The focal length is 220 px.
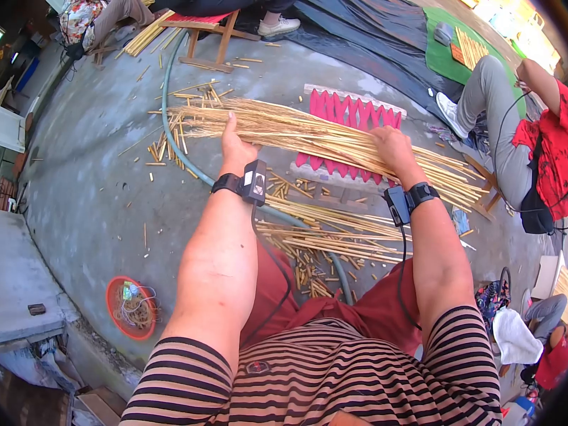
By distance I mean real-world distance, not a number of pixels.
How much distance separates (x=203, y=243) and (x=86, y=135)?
50.63 inches

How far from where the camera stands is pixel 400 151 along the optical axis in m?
0.374

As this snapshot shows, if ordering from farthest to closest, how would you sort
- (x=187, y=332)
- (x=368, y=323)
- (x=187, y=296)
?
1. (x=368, y=323)
2. (x=187, y=296)
3. (x=187, y=332)

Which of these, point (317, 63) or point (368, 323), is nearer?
point (368, 323)

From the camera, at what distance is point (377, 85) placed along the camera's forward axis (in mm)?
805

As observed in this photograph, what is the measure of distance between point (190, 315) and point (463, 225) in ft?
3.253

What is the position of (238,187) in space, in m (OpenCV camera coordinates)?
(-0.070, -0.040, 0.332)

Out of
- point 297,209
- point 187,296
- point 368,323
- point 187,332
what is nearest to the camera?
point 187,332

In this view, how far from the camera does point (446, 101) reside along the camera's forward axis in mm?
754

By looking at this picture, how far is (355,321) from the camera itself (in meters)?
0.409

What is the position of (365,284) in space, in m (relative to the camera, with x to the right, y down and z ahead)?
(0.300, 0.260, 0.724)

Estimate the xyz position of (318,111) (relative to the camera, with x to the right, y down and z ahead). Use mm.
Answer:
(86, -248, 488)

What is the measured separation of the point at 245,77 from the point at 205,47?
0.335 metres

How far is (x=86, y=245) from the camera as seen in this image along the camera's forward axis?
2.474 ft

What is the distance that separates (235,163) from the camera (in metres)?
0.371

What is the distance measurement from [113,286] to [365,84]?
1.371 m

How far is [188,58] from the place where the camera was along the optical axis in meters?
0.816

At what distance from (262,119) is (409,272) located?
441mm

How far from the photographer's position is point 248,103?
0.457 metres

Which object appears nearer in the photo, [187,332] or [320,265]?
[187,332]

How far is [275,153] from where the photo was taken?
2.504 feet

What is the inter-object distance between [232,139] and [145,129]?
2.327 ft

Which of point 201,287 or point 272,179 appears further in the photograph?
point 272,179
